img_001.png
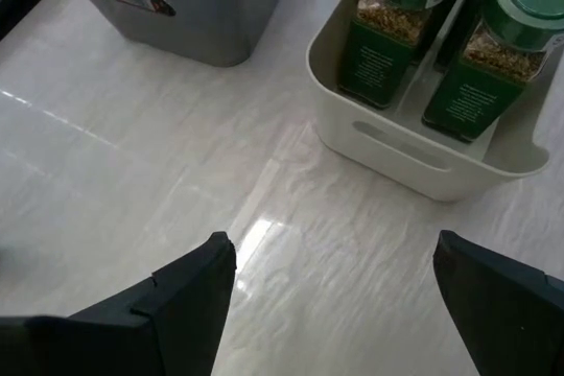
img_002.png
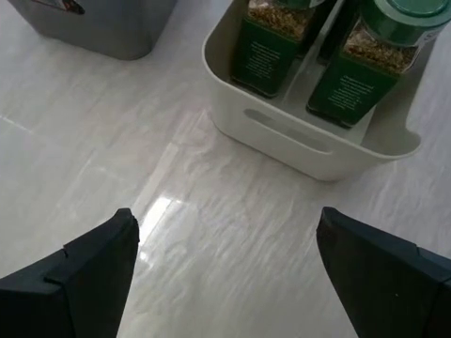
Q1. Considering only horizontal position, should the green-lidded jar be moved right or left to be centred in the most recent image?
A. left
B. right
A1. A. left

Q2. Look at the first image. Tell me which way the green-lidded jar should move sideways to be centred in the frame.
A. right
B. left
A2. B. left

